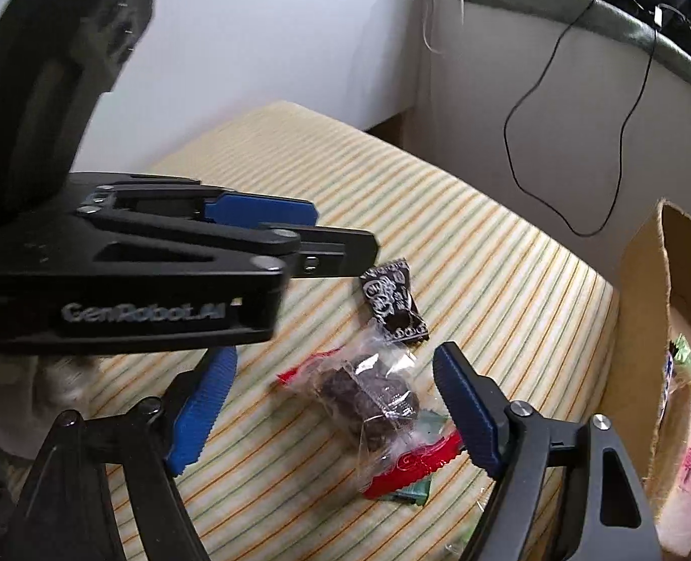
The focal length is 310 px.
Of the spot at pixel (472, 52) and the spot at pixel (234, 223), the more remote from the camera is the spot at pixel (472, 52).
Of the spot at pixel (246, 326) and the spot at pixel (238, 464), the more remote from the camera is the spot at pixel (238, 464).
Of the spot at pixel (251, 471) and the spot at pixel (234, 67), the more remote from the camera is the spot at pixel (234, 67).
